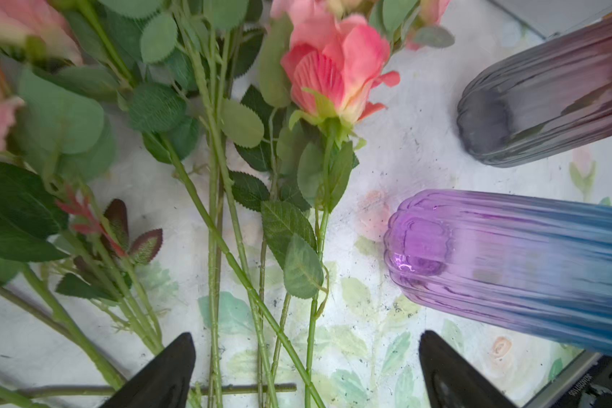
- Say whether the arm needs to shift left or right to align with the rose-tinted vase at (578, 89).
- My answer: right.
